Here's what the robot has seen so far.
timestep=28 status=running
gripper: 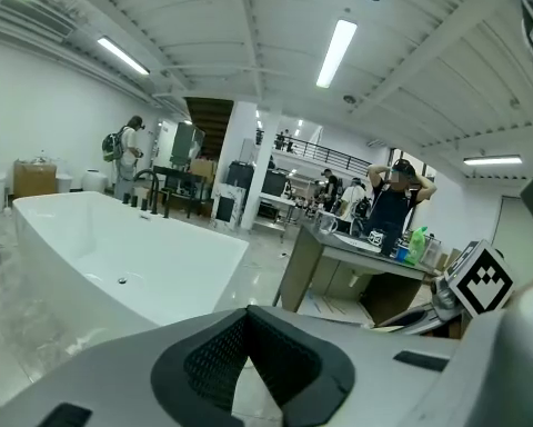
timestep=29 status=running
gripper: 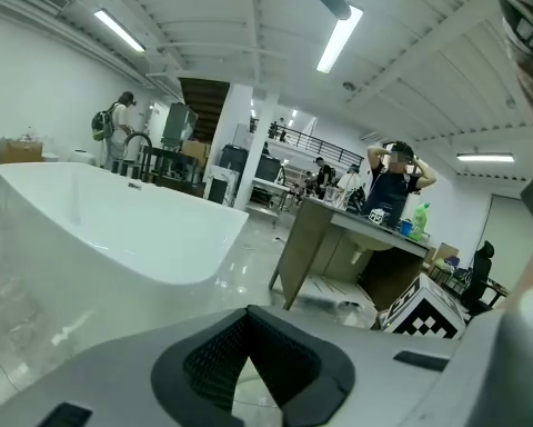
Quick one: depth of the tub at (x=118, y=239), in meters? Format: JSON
{"result_m": 0.8}

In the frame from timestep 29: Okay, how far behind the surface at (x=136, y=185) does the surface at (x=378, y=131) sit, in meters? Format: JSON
{"result_m": 2.4}

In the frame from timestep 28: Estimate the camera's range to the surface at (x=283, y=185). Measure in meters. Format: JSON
{"result_m": 3.4}

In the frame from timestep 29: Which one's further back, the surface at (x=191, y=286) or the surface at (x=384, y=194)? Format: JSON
{"result": "surface at (x=384, y=194)"}

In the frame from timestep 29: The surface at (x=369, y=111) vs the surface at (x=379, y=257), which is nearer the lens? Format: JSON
{"result": "surface at (x=379, y=257)"}

